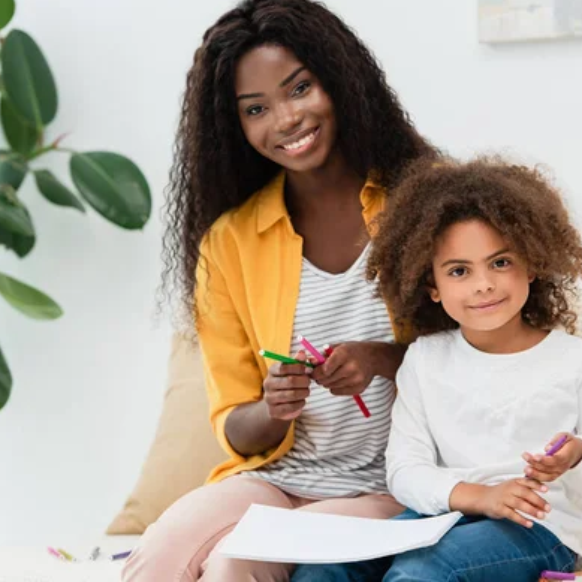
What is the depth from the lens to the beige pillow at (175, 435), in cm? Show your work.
Opposite edges: (184, 333), (115, 535)
Actual size across the view: about 36.4 cm
Size in the image = sqrt((184 - 115)^2 + (535 - 333)^2) = 213 px
Focal length: about 2130 px
Depth = focal length * actual size / size in the image = 2130 * 36.4 / 213 = 364.0 cm
